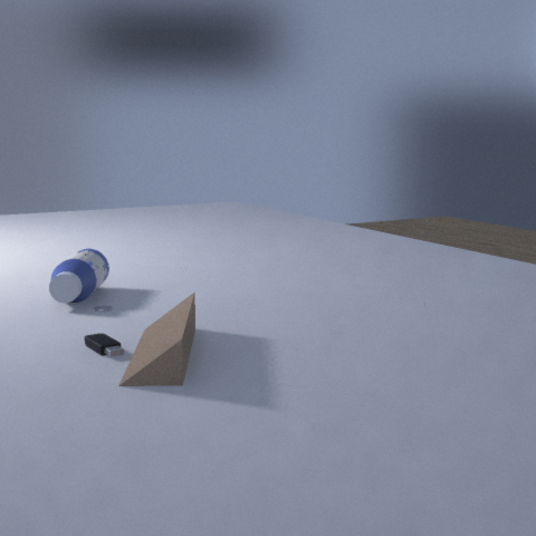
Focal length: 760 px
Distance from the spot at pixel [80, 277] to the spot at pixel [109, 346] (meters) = 0.176
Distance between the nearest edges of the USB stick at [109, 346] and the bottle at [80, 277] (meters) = 0.119
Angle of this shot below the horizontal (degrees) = 11
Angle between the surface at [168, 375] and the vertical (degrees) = 0
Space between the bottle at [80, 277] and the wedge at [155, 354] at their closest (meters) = 0.106
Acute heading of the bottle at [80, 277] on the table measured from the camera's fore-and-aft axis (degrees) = 1
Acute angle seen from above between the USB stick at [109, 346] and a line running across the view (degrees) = 55
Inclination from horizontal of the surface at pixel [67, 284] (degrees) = 89
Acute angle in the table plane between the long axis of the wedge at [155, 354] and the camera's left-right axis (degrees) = 88
